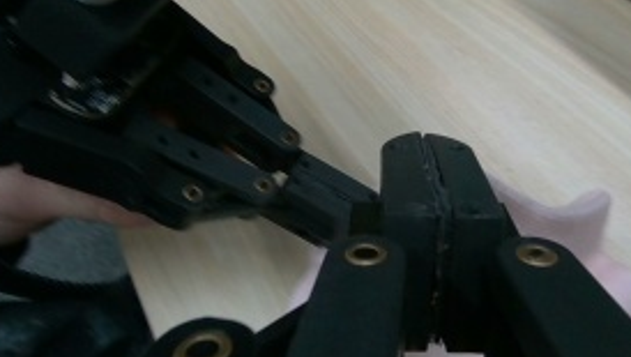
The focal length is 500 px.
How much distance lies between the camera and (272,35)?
0.270 m

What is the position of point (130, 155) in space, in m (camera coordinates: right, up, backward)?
(-0.051, 0.007, -0.147)

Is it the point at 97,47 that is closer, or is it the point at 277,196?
the point at 97,47

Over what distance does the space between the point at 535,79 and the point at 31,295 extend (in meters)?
0.246

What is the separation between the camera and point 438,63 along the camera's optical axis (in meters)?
0.232

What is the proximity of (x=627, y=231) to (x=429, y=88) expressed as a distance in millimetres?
102

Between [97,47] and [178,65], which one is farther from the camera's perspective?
[178,65]

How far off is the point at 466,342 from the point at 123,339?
0.696 ft

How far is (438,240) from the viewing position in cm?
7.7

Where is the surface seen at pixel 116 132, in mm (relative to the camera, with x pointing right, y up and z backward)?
(-56, 14, -151)

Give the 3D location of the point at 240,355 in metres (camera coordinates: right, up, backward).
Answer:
(-0.008, -0.020, -0.058)

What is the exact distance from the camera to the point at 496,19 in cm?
23.4

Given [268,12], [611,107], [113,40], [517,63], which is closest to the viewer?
[113,40]

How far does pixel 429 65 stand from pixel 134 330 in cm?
18.8

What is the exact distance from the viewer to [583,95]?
202mm

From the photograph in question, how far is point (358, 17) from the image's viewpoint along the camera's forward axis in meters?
0.260

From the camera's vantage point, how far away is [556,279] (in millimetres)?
63

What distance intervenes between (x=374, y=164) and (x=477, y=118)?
0.164 ft

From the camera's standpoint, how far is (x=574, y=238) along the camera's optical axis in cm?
17.6

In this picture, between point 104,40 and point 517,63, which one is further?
point 517,63

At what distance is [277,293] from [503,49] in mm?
149

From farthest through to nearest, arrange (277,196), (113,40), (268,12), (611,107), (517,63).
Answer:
1. (268,12)
2. (517,63)
3. (611,107)
4. (277,196)
5. (113,40)

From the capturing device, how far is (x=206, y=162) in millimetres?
159
